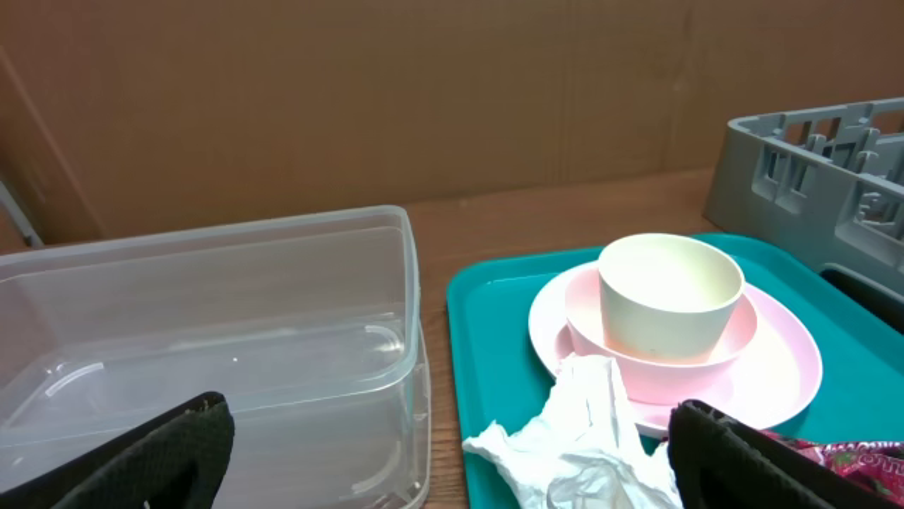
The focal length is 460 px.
[request] The teal plastic tray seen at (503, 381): how far in front of the fingers, along the direction the hand points, in centimetres?
[reply] Around 18.1 centimeters.
[request] How should I move, left or right, to get my gripper in line with the pale pink plate seen at (767, 388)?
[reply] Right.
[request] Side of the teal plastic tray with respect to the end effector: left or right?
[reply] Right.
